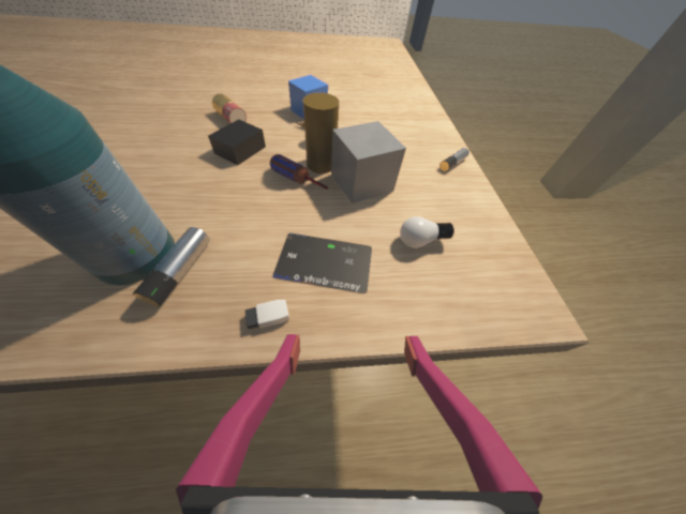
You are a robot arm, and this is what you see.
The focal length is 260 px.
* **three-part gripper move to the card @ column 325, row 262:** Left 0.024 meters, up 0.031 meters, forward 0.079 meters.
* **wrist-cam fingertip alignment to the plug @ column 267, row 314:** Left 0.065 meters, up 0.007 meters.
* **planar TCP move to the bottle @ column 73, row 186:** Left 0.162 meters, up 0.103 meters.
